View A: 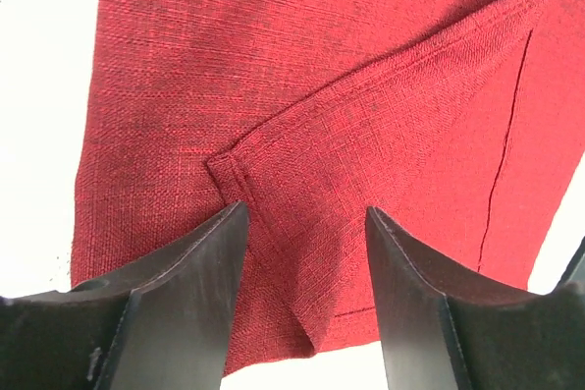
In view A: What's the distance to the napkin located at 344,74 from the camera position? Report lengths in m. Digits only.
0.15
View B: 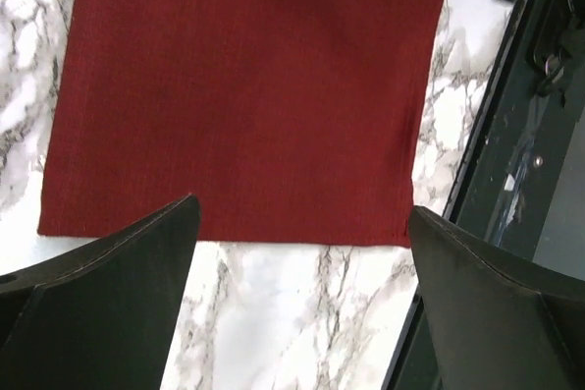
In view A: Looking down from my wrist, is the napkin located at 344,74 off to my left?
no
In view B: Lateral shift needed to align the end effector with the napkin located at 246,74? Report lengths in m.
0.04 to the left
